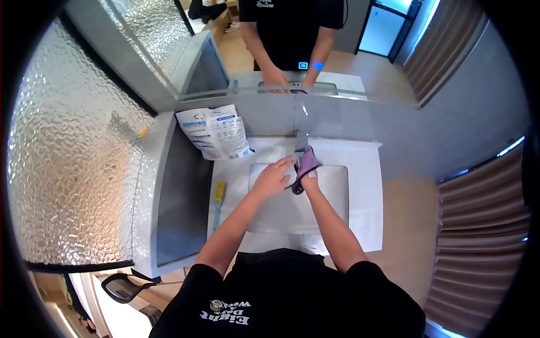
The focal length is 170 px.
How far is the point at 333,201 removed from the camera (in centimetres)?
74.4

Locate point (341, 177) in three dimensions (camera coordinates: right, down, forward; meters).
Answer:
(0.314, 0.035, 0.741)

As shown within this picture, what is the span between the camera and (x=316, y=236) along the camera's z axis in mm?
668

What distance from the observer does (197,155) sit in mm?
809

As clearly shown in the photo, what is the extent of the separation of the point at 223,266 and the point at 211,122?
464mm

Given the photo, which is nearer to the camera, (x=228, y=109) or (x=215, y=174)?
(x=228, y=109)

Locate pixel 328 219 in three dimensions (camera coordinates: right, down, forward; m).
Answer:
(0.156, 0.139, 0.450)

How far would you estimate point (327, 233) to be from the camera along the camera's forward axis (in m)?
0.438

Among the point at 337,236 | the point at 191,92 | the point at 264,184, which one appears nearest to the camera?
the point at 337,236

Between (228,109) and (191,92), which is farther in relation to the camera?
(191,92)

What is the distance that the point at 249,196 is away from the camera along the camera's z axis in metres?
0.470

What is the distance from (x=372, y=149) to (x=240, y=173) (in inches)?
24.95

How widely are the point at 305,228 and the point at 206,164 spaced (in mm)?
591

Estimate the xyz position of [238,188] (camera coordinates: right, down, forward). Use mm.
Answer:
(-147, 83, 749)

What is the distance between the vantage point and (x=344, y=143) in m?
0.745

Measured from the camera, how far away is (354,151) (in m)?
0.731

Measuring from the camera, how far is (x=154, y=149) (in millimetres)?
539

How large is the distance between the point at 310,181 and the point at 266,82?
0.426m

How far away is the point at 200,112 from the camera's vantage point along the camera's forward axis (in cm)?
55.0

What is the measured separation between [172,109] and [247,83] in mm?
558

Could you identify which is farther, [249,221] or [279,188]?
[279,188]

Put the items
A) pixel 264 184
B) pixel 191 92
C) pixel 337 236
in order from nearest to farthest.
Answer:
pixel 337 236
pixel 264 184
pixel 191 92

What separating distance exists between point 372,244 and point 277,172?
1.744 feet
